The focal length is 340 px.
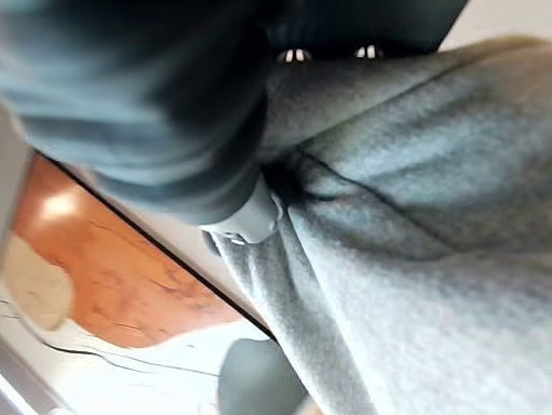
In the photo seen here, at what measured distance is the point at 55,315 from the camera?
114.2 centimetres

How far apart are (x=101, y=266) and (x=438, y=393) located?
1200mm

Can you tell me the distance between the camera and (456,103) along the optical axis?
3.09 inches

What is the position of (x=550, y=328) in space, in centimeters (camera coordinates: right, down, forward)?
(5.2, 2.3, 6.7)

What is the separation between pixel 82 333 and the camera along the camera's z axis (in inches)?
43.89

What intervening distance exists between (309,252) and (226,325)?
1029 millimetres

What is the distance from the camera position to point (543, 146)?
7.3 cm

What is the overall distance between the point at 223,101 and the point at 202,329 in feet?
3.579

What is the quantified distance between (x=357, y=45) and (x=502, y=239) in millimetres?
54

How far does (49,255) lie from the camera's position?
1138 mm

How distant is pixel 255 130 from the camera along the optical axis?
7.6cm

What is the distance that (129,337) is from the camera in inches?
42.60

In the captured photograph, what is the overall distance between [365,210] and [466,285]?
0.027m

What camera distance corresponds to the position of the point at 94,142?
6.0 cm

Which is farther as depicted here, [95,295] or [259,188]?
[95,295]

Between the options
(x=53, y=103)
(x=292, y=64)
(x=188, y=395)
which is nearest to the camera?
(x=53, y=103)

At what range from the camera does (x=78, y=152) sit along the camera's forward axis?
62 mm

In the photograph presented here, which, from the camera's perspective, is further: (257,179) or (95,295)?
(95,295)

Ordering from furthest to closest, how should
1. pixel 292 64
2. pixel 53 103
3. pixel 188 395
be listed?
pixel 188 395, pixel 292 64, pixel 53 103

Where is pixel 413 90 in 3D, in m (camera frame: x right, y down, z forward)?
(0.031, -0.026, 0.082)

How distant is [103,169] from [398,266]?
6.8 centimetres

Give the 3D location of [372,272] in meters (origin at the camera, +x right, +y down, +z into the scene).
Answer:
(0.023, 0.016, 0.084)

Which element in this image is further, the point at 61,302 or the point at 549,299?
the point at 61,302
